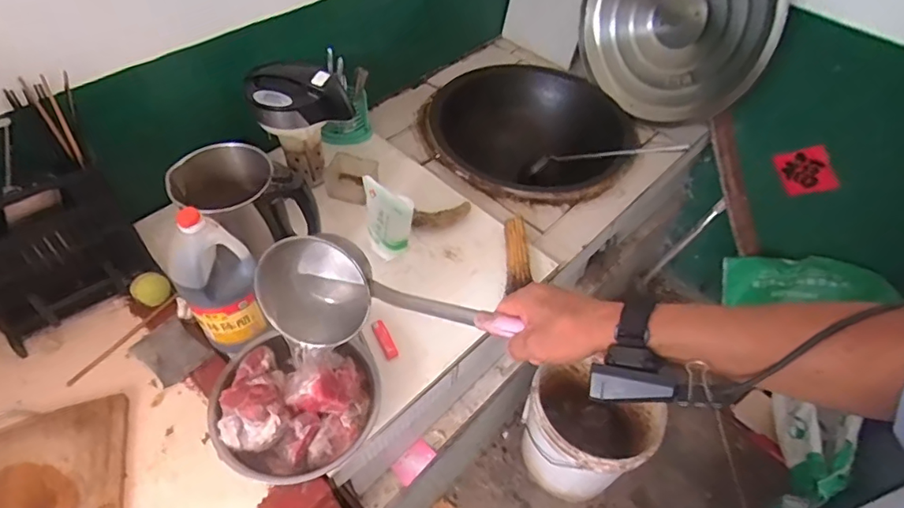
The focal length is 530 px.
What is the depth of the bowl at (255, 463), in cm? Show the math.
Opposite edges: (207, 408), (379, 408)
Actual span ≈ 25.8 cm
Apparent span = 379 - 207 = 172 px
Distance from the camera = focal length * actual span / apparent span = 530 * 25.8 / 172 = 79.5 cm
